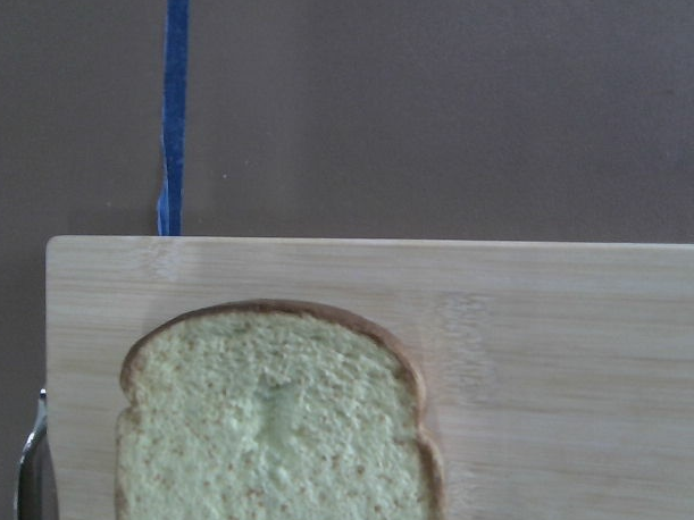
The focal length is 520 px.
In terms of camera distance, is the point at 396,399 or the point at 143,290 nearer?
the point at 396,399

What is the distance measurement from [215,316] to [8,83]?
15.4 cm

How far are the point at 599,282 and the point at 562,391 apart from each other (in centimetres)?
3.8

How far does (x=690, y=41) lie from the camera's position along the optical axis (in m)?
0.18

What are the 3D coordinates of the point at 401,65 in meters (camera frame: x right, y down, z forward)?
(0.021, -0.073, 0.198)

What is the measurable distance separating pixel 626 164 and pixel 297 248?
119 mm

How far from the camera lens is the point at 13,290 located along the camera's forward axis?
0.770 feet

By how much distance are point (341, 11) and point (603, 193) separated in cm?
11.8

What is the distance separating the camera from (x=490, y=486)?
17.8 centimetres

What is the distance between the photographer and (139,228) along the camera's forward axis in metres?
0.22

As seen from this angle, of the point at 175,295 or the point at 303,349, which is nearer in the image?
the point at 303,349

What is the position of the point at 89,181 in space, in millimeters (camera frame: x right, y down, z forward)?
(-110, -34, 226)

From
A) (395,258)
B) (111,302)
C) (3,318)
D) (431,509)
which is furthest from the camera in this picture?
(3,318)

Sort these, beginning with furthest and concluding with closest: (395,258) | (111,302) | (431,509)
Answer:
1. (111,302)
2. (395,258)
3. (431,509)

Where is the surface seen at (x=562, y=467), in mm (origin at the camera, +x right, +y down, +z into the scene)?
(71, 69, 173)

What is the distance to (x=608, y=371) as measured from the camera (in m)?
0.17

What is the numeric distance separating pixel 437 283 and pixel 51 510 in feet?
0.64

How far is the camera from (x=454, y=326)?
0.589 feet

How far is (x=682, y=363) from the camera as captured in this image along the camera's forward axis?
0.17m

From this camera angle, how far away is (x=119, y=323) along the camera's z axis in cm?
20.4

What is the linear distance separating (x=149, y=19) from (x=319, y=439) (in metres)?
0.18

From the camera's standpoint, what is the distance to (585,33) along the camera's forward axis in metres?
0.18

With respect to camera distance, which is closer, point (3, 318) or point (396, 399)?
point (396, 399)
